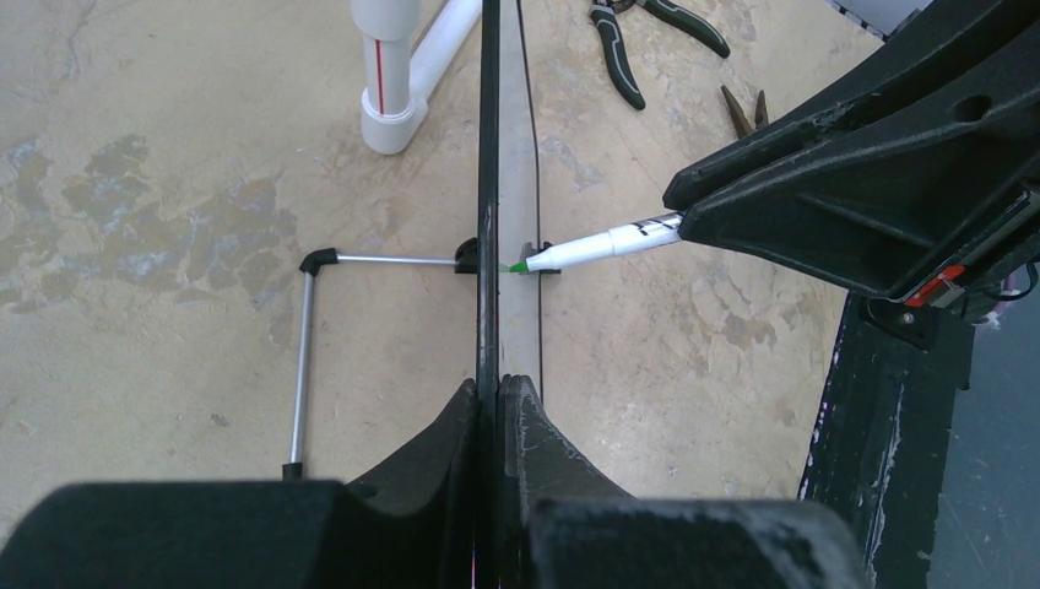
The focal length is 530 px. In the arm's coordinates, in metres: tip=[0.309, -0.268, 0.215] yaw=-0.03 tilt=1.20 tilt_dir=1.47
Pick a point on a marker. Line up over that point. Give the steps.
Marker: pixel (648, 233)
Where the gripper would land: (449, 442)
Gap right in the image ≈ 0.047 m
Gap up in the image ≈ 0.052 m
Image right, in the arm's axes = (cos(yaw), sin(yaw)) = (cos(-0.03), sin(-0.03)) = (1.000, -0.030)
Image up, in the arm's axes = (-sin(yaw), cos(yaw)) = (0.030, 1.000)
Move = gap right × image right + gap up × image up = 0.047 × (1.000, -0.030) + 0.052 × (0.030, 1.000) = (0.049, 0.051) m
Goal = tip + move = (0.309, -0.268) + (0.049, 0.051) = (0.358, -0.217) m
Length of the move = √(0.049² + 0.051²) = 0.071 m
Already lined up (within 0.02 m)? 0.071 ≥ 0.02, so no
